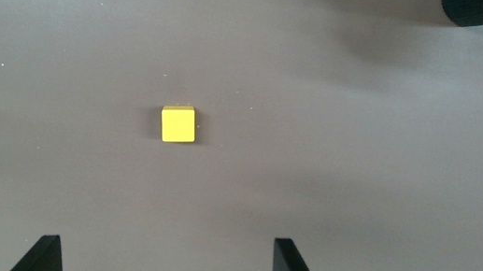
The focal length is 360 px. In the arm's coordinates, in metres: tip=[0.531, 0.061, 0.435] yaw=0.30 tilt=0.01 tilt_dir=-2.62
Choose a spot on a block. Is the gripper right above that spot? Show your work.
Block: at (178, 124)
Spot straight below the gripper: (188, 124)
Error right in the picture ≈ -0.015 m
Error up in the picture ≈ -0.001 m
Picture right, in the arm's axes = (cos(yaw), sin(yaw)) = (cos(0.30), sin(0.30)) = (0.955, 0.296)
Picture up, in the arm's axes = (-sin(yaw), cos(yaw)) = (-0.296, 0.955)
Move = error right × picture right + error up × picture up = -0.015 × (0.955, 0.296) + (-0.001) × (-0.296, 0.955) = (-0.014, -0.005) m
Target = tip + move = (0.531, 0.061) + (-0.014, -0.005) = (0.517, 0.056) m
Distance to move = √((-0.014)² + (-0.005)²) = 0.015 m
Lined up (within 0.02 m)? 0.015 < 0.02, so yes
